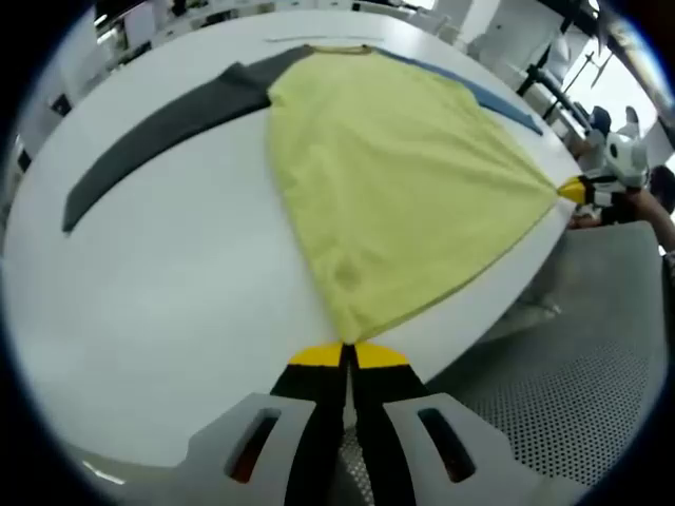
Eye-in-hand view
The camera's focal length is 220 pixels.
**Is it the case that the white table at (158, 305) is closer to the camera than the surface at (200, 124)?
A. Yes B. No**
A. Yes

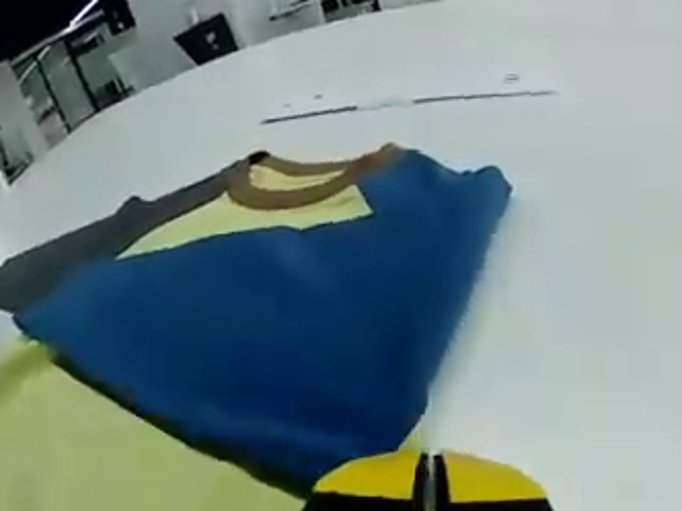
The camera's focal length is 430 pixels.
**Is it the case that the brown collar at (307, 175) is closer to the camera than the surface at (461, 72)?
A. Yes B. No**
A. Yes

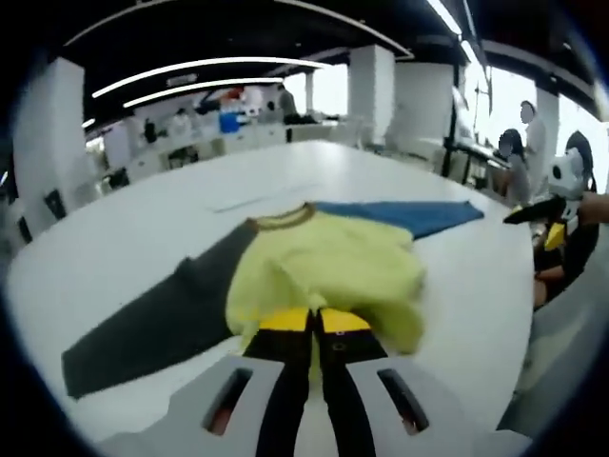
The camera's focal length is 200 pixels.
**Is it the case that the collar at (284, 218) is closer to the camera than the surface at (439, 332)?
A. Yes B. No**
B. No

